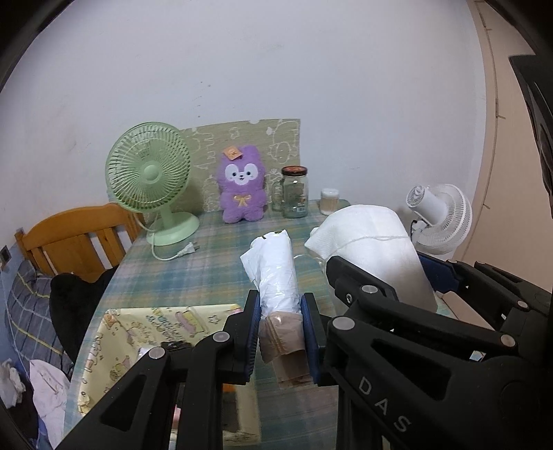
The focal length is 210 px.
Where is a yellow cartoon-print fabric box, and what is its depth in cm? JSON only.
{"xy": [125, 330], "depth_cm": 22.9}
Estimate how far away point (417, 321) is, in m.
0.057
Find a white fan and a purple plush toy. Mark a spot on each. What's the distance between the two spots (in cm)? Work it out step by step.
White fan: pixel (444, 210), depth ≈ 60.4 cm
Purple plush toy: pixel (241, 177), depth ≈ 56.2 cm
Offset across the image ≈ 71.9 cm
Depth offset = 60.4 - 56.2 = 4.2 cm
Total distance = √(offset across the image² + depth offset²) = √(71.9² + 4.2²) = 72.0 cm
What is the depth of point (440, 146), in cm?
68.0
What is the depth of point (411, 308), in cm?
6.3
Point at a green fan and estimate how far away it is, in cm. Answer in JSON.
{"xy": [148, 161], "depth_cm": 37.6}
